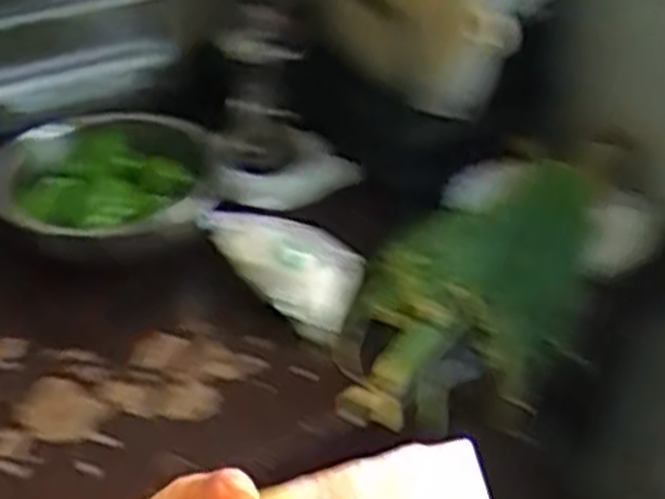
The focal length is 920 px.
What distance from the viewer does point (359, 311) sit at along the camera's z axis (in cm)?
79.4

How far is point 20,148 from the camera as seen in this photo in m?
0.85

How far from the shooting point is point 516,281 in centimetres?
78.5

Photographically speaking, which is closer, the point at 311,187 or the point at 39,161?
the point at 39,161

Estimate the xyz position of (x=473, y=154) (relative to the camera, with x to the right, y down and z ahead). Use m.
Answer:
(0.138, -0.093, 0.898)

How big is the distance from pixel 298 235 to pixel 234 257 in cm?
6.1

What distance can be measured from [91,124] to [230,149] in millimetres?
141

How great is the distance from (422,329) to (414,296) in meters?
0.03

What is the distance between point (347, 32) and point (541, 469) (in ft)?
1.52

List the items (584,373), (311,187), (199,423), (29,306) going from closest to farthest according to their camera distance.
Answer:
(199,423) < (584,373) < (29,306) < (311,187)

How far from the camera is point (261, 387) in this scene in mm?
750

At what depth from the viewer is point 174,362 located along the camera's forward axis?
0.77 m

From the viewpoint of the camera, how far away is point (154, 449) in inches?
27.33

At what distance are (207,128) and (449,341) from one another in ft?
1.11

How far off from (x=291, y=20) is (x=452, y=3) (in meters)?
0.22

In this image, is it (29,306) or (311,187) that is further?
(311,187)

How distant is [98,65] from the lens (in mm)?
980

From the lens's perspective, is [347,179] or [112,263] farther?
[347,179]

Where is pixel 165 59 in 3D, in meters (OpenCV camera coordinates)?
(-0.176, -0.200, 0.963)

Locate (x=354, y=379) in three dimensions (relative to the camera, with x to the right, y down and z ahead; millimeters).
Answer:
(18, 108, 762)

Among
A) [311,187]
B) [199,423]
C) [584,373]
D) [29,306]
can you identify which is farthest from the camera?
[311,187]

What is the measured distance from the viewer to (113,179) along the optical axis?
878mm

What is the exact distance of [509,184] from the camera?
0.94m
